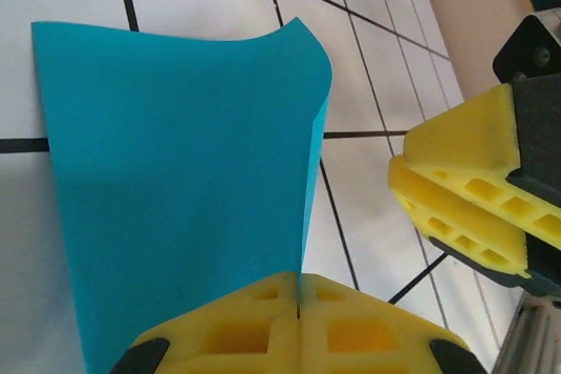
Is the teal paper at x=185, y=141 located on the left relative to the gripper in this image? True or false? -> True.
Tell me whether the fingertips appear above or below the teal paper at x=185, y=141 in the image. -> In the image, the fingertips are below the teal paper at x=185, y=141.
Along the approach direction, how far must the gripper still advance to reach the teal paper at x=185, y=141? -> 2.6 inches more.
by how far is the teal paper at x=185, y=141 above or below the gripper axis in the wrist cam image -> Roughly 0.3 inches up.
